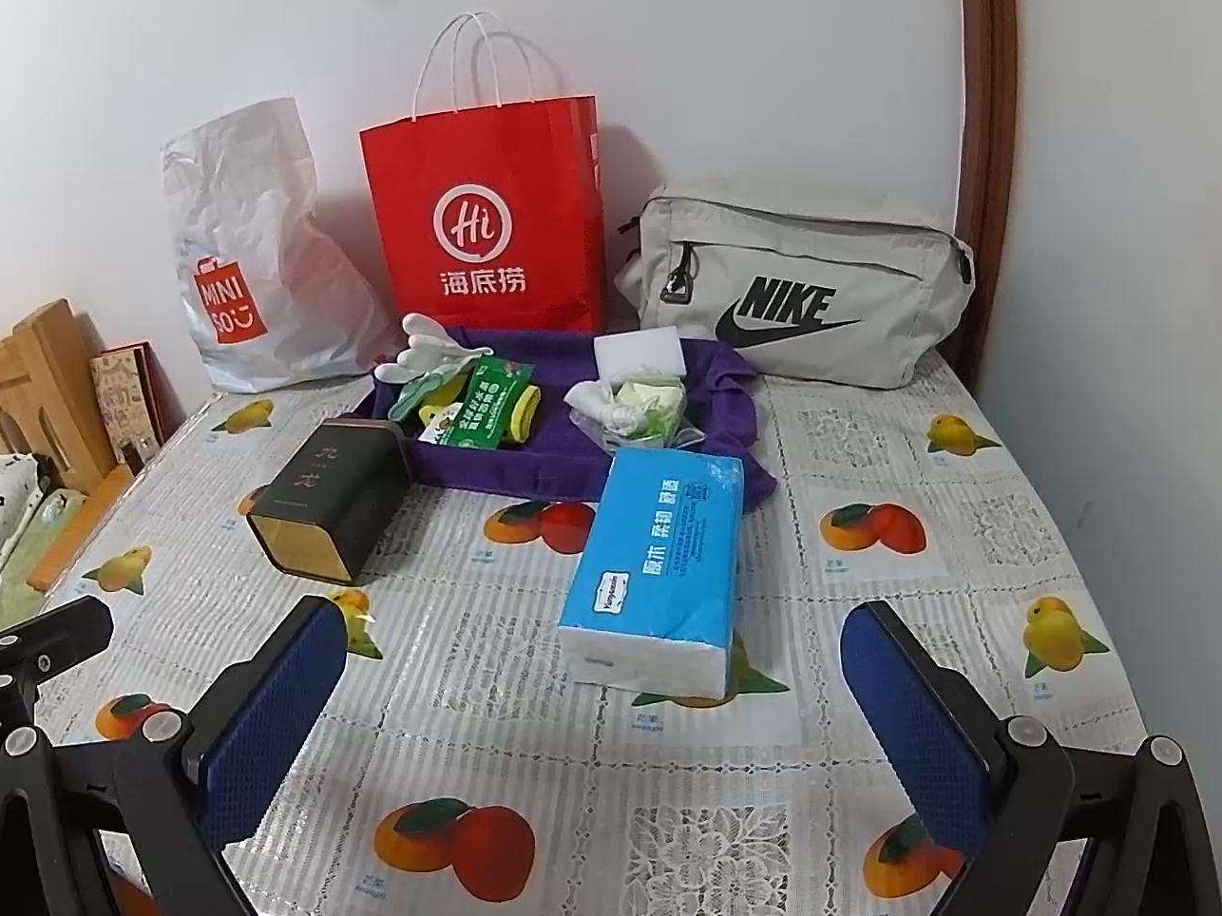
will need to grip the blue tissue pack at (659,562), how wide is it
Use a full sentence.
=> Measured across, the blue tissue pack at (659,562) comes to 8.9 cm.
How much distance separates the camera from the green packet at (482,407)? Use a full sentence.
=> The green packet at (482,407) has a depth from the camera of 50.8 cm.
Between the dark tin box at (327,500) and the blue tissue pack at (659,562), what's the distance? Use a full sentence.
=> Between the dark tin box at (327,500) and the blue tissue pack at (659,562), the distance is 22.7 cm.
